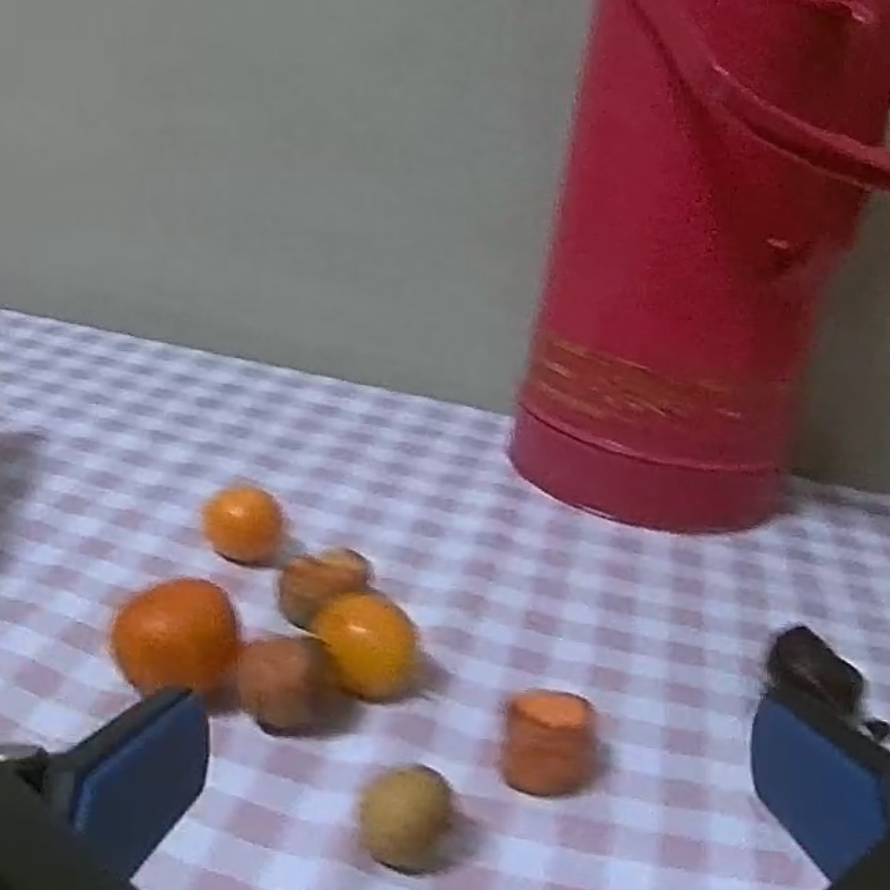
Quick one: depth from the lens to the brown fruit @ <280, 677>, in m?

0.291 m

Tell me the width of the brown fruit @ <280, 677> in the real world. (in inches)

1.1 in

